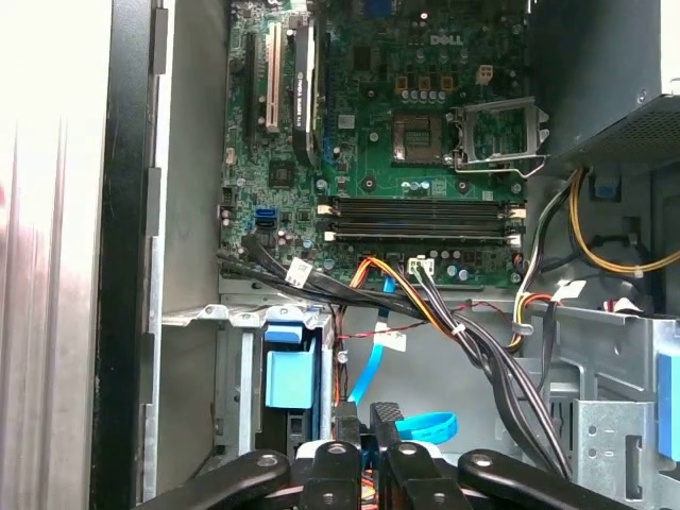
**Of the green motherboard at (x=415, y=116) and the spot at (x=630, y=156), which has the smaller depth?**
The spot at (x=630, y=156)

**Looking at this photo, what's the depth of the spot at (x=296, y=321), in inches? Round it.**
8 inches

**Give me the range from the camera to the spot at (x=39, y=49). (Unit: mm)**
378 millimetres

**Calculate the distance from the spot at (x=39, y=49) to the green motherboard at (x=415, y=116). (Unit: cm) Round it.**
34 centimetres

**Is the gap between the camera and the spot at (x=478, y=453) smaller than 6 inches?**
Yes

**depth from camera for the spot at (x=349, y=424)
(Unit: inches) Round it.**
6 inches

